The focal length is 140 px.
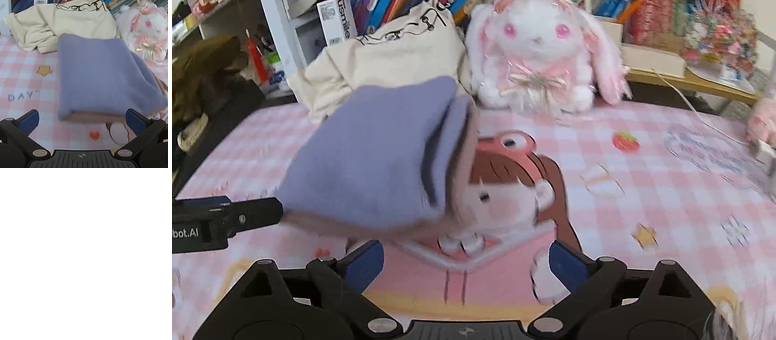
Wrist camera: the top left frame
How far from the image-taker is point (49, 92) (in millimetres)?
264

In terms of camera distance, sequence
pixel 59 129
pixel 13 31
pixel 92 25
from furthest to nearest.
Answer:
pixel 92 25, pixel 13 31, pixel 59 129

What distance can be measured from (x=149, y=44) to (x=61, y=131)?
0.330 meters

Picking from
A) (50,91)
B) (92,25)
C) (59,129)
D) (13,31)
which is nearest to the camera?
(59,129)

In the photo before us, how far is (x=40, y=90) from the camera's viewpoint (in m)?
0.264

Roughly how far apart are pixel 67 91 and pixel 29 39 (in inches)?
8.69

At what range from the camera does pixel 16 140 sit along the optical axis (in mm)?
70

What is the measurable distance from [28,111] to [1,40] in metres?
0.273

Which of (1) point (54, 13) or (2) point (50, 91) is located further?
(1) point (54, 13)

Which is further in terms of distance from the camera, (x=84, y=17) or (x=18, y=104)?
(x=84, y=17)

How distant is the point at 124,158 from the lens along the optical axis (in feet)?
0.193

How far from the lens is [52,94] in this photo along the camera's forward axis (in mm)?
262

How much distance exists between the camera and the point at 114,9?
432 mm

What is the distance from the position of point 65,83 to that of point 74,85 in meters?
0.015

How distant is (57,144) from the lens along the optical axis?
197mm

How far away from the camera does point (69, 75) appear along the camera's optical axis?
23.1 centimetres

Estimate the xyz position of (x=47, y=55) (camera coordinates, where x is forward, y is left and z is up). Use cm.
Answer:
(34.9, 9.2, 7.1)

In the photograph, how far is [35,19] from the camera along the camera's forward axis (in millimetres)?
350

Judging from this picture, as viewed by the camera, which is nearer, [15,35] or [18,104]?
[18,104]

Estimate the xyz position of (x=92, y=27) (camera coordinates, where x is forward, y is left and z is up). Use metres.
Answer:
(0.384, -0.023, 0.157)

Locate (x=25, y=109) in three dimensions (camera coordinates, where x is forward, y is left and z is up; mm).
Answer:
(229, 99, -44)

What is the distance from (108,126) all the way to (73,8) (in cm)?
33.8

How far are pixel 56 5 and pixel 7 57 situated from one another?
0.670 feet
